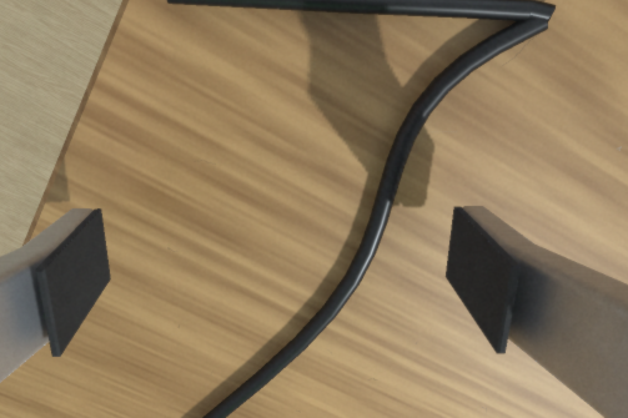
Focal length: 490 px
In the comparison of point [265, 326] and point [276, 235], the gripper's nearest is point [276, 235].
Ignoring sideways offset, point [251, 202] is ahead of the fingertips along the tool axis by 16 mm.
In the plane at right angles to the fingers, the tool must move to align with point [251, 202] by 7 mm left and 5 mm up.
